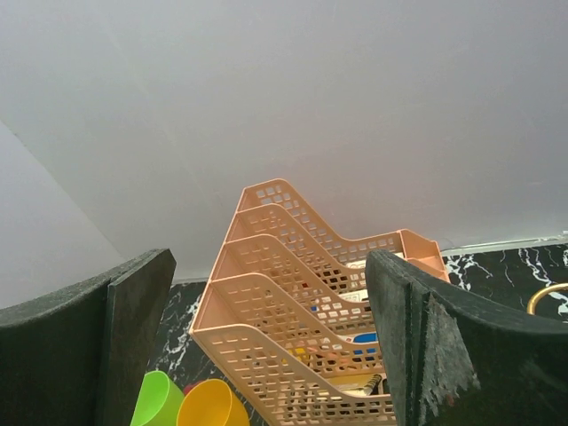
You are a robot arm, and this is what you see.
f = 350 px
What is the depth value of the surface at (261,108) (m)?
Answer: 0.646 m
Okay, the surface at (55,411) versus the surface at (13,111): which one's closer to the camera?
Answer: the surface at (55,411)
What's the as-the-crow-flies distance from the surface at (349,187) to the surface at (107,66) (m)?
Answer: 0.525 m
